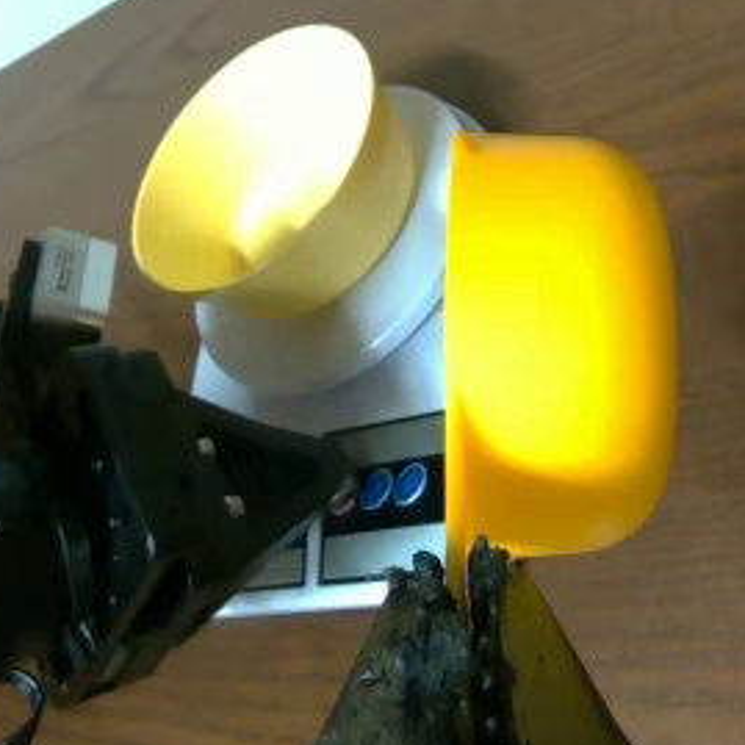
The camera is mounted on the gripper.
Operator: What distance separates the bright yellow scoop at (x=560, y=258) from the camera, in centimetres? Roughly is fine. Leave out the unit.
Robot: 11
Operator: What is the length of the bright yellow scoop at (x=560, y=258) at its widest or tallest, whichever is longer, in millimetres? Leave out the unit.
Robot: 55
